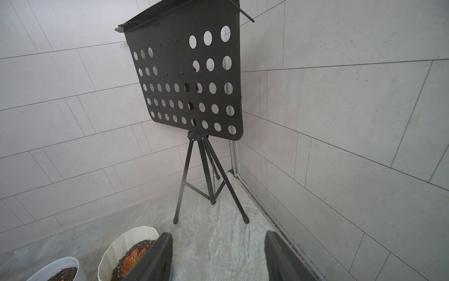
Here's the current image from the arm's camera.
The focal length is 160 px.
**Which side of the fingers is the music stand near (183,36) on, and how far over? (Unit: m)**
0.080 m to the left

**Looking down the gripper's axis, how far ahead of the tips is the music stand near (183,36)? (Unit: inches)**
13.7 in

